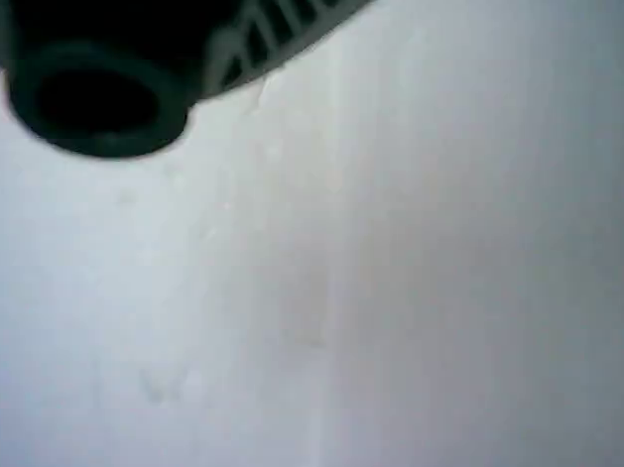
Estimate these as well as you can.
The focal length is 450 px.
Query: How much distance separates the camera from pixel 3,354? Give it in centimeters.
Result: ~23.9cm
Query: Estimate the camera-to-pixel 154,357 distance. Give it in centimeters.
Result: ~23.9cm
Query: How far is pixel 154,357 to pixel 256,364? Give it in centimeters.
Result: ~5.4cm
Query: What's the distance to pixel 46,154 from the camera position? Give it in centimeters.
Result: ~25.0cm
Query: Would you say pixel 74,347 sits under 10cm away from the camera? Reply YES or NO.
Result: NO
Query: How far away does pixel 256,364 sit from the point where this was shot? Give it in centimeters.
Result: ~23.9cm
